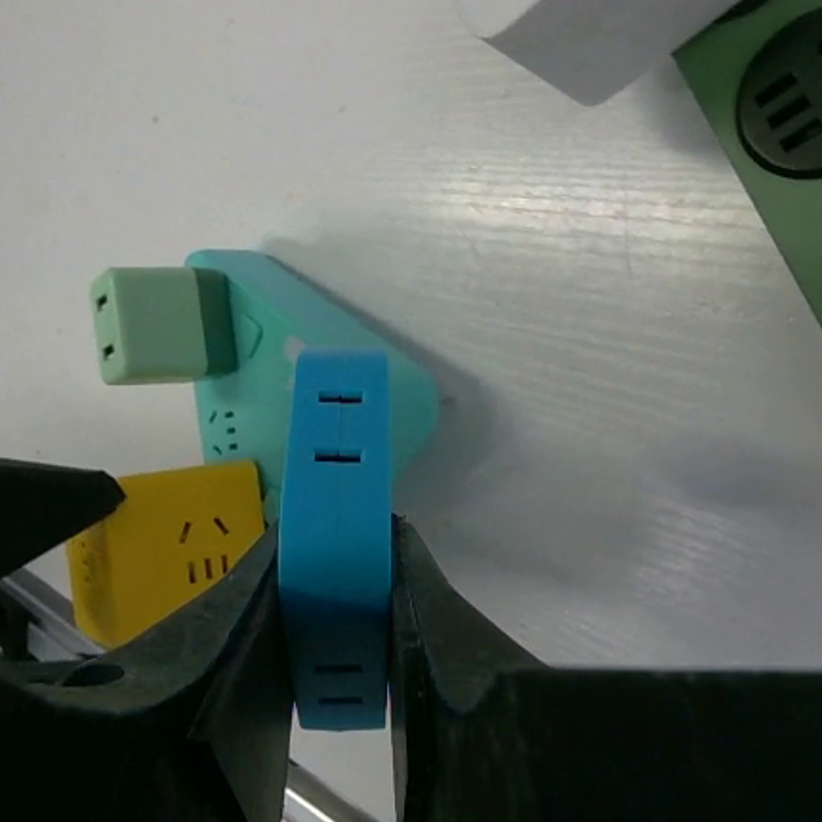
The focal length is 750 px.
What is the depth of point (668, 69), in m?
0.21
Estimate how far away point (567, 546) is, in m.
0.24
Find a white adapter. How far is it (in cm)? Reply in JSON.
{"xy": [588, 27], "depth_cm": 15.9}
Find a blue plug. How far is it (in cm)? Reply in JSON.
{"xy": [334, 466], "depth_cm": 11.5}
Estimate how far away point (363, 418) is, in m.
0.12
